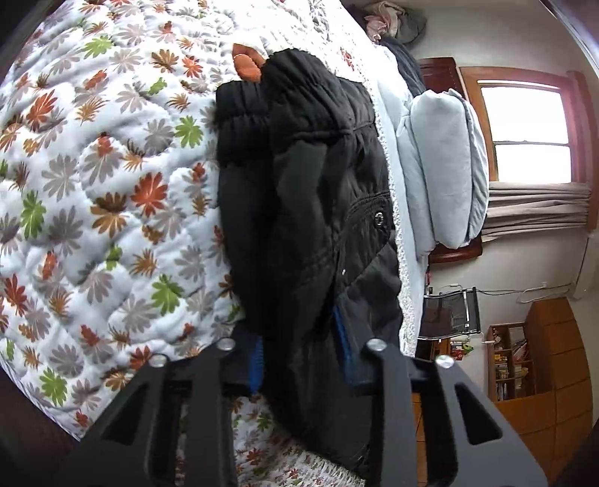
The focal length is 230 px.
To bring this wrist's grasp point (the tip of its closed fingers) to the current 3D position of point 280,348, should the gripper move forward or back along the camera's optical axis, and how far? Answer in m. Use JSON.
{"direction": "back", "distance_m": 0.038}

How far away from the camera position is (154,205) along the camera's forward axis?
0.064 meters

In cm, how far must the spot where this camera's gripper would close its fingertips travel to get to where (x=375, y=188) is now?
9.4

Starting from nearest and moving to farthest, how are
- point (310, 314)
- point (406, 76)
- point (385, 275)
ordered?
point (310, 314) < point (385, 275) < point (406, 76)

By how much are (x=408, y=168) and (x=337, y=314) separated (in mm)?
957

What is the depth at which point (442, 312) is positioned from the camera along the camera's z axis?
157.5cm

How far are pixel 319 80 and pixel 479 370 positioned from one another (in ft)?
11.537

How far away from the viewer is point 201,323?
8.1 centimetres

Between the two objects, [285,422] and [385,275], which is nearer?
[285,422]

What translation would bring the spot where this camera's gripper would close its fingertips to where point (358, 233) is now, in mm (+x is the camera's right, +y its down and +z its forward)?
(36, -43, 7)

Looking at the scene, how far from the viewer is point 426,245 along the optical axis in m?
0.994

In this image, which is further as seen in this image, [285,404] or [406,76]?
[406,76]

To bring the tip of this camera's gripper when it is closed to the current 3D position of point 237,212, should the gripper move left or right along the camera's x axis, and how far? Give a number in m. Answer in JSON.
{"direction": "left", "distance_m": 0.024}

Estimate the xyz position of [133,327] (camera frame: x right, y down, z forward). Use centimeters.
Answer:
(-5.5, 2.7, 5.9)

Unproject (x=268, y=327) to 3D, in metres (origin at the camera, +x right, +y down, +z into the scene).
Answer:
(-0.013, 0.035, 0.096)

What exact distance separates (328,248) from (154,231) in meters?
0.062

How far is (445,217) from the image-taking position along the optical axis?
863 mm

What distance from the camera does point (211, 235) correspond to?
85mm

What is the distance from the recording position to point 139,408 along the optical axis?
4.6 cm

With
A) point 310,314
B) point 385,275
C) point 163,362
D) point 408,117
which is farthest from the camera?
point 408,117

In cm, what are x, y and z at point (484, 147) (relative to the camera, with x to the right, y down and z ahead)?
(87.0, -47.0, 74.6)

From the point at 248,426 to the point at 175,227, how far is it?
0.108 m

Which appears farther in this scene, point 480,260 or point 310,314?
point 480,260

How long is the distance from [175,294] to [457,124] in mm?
999

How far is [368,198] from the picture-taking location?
14.2cm

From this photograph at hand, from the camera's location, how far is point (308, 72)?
2.77 inches

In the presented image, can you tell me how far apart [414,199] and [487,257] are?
1.816 m
